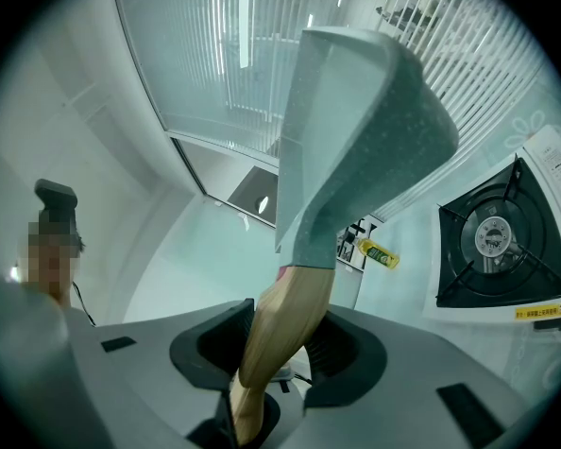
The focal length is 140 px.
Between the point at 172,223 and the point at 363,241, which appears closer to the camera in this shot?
the point at 363,241

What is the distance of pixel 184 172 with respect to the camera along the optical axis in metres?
1.286

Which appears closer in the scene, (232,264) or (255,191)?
(232,264)

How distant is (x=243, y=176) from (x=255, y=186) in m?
0.228

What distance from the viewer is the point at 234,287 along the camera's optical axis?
1.417m

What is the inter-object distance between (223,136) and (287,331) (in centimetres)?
92.2

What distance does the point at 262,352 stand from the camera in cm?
6.6

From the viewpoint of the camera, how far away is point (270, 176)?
6.906 feet

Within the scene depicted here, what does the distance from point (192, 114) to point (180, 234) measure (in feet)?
4.528

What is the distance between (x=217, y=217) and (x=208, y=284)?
77.6 cm

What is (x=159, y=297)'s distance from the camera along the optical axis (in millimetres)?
1274

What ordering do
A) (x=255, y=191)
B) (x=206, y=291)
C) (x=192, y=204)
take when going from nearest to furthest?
(x=206, y=291) < (x=192, y=204) < (x=255, y=191)

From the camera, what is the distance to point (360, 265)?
1664 mm

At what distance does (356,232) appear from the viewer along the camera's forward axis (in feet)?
7.321

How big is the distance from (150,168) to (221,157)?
1.171m

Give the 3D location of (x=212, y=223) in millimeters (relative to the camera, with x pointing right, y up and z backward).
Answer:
(-805, 16, -1599)

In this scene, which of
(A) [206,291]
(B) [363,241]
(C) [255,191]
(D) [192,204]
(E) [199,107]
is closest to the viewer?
(B) [363,241]

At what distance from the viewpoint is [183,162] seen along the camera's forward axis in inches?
44.70

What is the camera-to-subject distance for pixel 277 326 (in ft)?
0.223

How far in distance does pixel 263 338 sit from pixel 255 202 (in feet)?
6.307

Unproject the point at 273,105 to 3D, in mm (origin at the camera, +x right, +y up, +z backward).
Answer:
(-24, 474, -477)

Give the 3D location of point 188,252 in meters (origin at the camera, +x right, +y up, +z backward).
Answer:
(-1.080, -0.326, -1.471)

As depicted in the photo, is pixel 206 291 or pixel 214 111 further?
pixel 206 291
